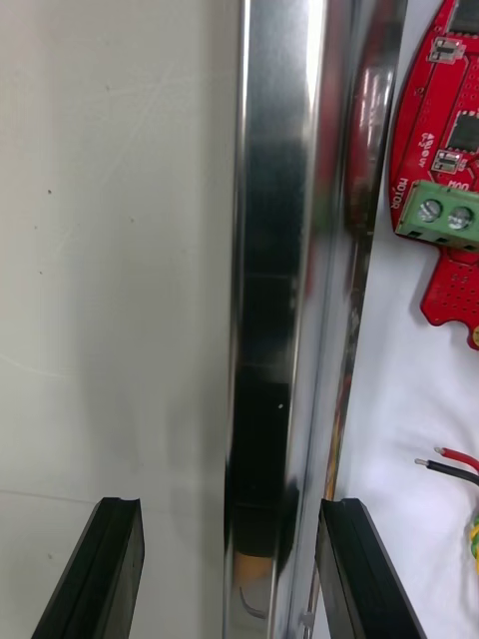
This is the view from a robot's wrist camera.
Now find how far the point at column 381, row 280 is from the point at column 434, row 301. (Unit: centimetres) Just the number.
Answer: 1.2
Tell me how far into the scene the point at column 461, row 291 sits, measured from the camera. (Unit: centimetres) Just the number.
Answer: 8.1
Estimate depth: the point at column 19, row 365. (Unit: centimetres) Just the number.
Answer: 10.9
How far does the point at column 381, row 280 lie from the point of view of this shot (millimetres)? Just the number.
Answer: 86
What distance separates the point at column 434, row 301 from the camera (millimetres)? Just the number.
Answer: 83
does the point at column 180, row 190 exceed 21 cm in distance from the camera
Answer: no
